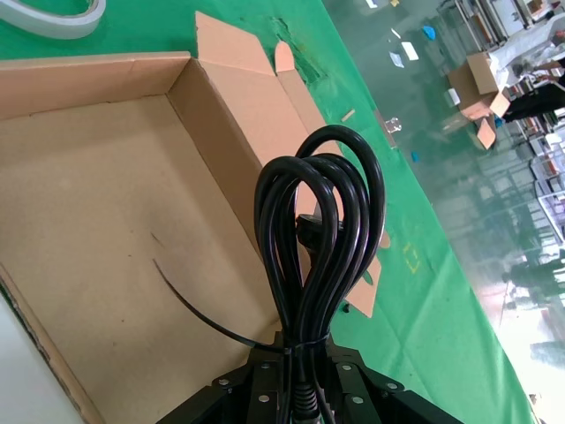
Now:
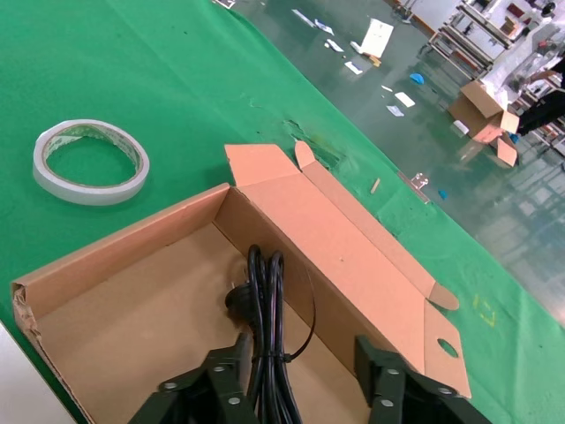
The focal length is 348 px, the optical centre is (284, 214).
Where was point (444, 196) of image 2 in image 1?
[415, 159]
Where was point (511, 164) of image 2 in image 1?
[486, 147]
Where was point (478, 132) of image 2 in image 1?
[468, 106]
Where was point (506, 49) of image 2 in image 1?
[524, 28]
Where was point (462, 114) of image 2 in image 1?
[459, 83]
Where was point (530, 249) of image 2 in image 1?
[474, 230]
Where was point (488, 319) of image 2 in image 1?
[412, 266]
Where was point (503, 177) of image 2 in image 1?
[475, 158]
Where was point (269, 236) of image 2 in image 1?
[221, 122]
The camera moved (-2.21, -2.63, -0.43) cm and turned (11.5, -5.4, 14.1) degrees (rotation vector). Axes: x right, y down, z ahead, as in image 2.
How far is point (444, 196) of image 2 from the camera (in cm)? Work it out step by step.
In image 1: (415, 159)
Lens distortion: small
Corrected for the turn = (415, 159) rotated by (-11.5, 5.4, -14.1) degrees = (441, 193)
Disparity in x = 441 - 444 = -3 px, too small to triangulate
Depth by eye ~ 268.6 cm
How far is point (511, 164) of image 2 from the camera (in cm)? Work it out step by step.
In image 1: (486, 147)
Lens distortion: small
Corrected for the turn = (486, 147) rotated by (-11.5, 5.4, -14.1) degrees = (510, 163)
Disparity in x = 510 - 511 = -1 px, too small to triangulate
Depth by eye ~ 417.1 cm
